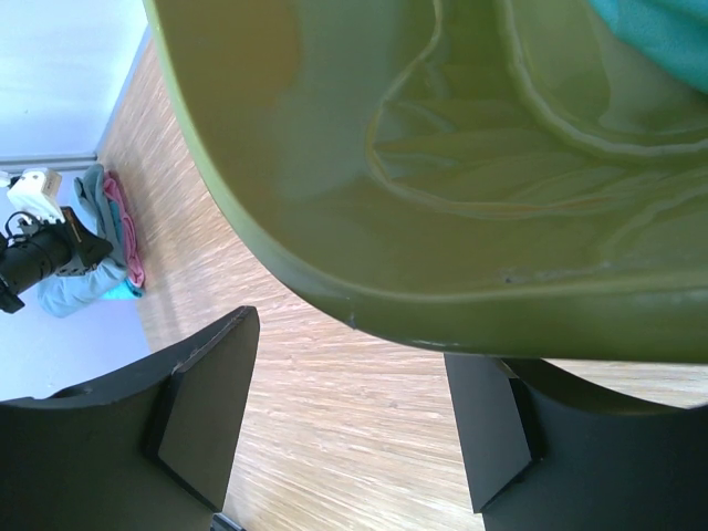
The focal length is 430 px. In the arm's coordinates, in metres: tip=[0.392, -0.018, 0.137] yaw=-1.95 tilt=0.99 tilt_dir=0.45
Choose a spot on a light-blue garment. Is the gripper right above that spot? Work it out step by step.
Light-blue garment: pixel (665, 28)
Where the gripper would land: (525, 258)
Error right in the picture ≈ 0.059 m
Error up in the picture ≈ 0.092 m
Picture right, in the arm's axes = (cos(yaw), sin(yaw)) = (cos(-1.95), sin(-1.95)) = (-0.370, -0.929)
Picture up, in the arm's axes = (-sin(yaw), cos(yaw)) = (0.929, -0.370)
Move = error right × picture right + error up × picture up = 0.059 × (-0.370, -0.929) + 0.092 × (0.929, -0.370) = (0.064, -0.089) m
Goal = tip + move = (0.392, -0.018) + (0.064, -0.089) = (0.456, -0.107) m
Length of the move = √(0.064² + (-0.089)²) = 0.110 m
Lined up (within 0.02 m)? 0.110 ≥ 0.02, so no
